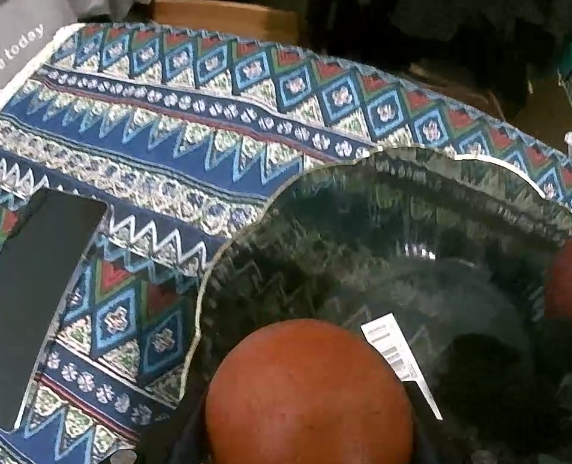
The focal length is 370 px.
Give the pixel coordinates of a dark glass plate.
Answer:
[394,211]

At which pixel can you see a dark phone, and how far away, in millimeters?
(26, 307), 184 millimeters

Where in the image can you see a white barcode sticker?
(391, 349)

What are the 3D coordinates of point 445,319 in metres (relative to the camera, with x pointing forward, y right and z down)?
(0.194, 0.092, 0.049)

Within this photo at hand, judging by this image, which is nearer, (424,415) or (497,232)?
(424,415)

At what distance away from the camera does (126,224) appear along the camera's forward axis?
0.23 meters

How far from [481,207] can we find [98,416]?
0.25 m

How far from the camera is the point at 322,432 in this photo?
7.2cm

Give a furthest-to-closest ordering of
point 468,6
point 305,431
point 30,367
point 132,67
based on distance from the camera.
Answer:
point 468,6 > point 132,67 > point 30,367 > point 305,431

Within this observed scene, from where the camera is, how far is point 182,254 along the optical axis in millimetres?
216

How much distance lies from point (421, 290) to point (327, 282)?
5.6cm

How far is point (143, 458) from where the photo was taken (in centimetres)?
6.7

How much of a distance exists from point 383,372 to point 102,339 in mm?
168

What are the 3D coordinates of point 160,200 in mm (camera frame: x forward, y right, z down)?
(231, -82, -22)

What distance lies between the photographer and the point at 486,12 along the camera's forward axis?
0.43m

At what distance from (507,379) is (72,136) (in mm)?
352

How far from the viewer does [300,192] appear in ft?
0.70

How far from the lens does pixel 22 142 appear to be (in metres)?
0.25

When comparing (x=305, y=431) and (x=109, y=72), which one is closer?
(x=305, y=431)

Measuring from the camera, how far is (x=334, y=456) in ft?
0.23
